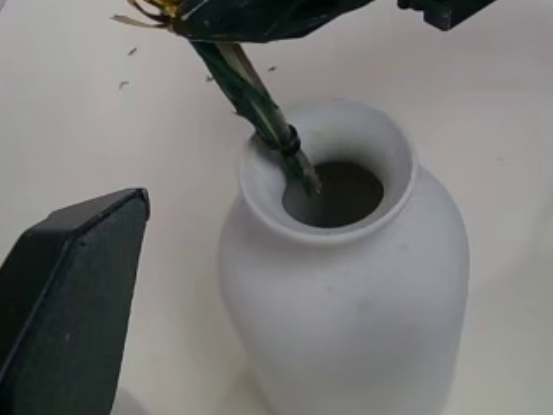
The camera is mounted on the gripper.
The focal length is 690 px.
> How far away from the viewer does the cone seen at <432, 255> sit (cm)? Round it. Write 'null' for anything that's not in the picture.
null
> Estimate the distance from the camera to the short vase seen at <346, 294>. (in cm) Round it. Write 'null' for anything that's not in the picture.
~18 centimetres
